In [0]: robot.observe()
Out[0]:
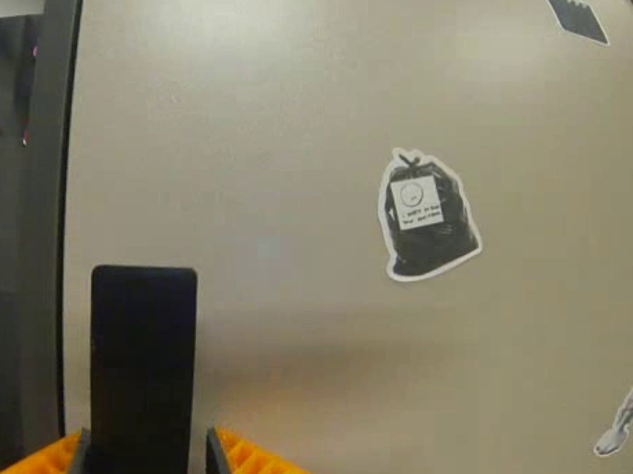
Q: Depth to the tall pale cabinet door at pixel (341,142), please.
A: 16.4 centimetres
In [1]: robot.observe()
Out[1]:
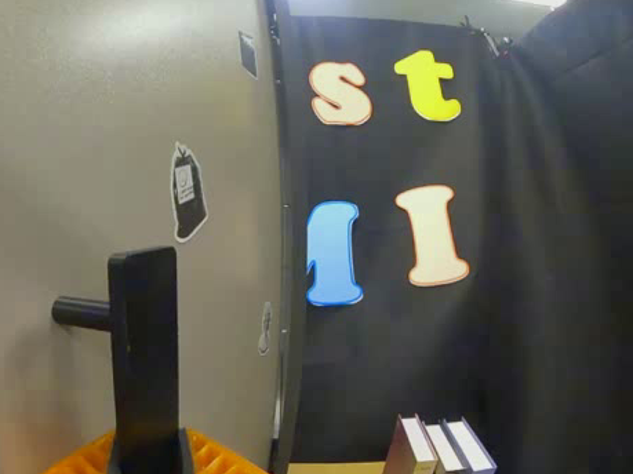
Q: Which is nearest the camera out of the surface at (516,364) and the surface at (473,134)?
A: the surface at (516,364)
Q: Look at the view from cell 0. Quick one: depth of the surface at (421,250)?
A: 16.9 centimetres
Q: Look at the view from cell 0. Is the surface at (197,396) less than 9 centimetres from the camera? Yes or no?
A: no
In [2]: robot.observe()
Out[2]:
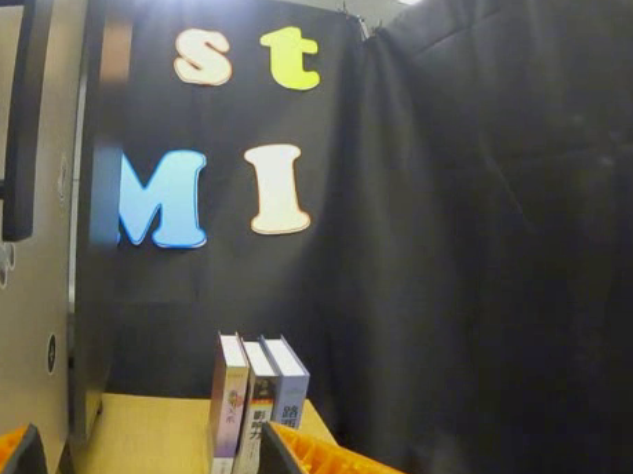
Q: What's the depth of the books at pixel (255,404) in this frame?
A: 18.1 centimetres
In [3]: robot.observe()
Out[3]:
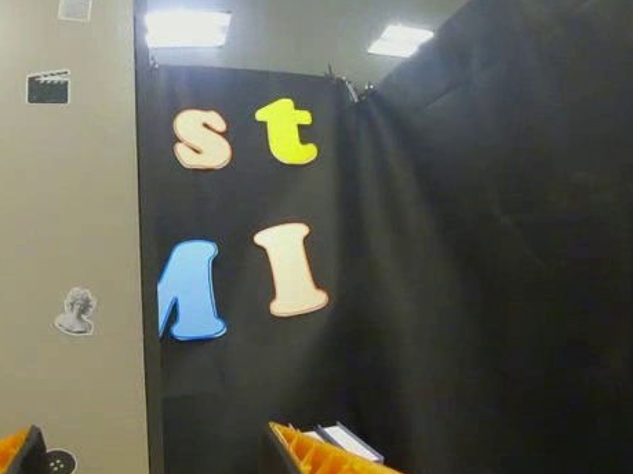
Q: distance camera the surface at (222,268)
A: 98.1 centimetres
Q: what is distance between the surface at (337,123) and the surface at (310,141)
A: 11.8 centimetres
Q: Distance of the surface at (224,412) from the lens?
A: 90.1 centimetres
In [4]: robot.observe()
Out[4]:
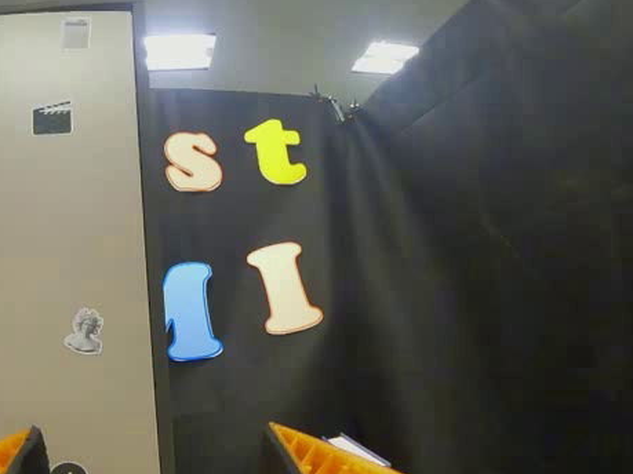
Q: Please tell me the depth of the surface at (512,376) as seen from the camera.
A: 96.5 centimetres
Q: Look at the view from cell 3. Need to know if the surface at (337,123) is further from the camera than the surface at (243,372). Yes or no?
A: yes
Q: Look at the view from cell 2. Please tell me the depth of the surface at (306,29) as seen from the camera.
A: 43.7 centimetres
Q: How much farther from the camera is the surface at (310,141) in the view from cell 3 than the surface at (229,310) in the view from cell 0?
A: 102.5 centimetres
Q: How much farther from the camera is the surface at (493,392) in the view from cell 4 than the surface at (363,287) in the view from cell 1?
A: 62.1 centimetres
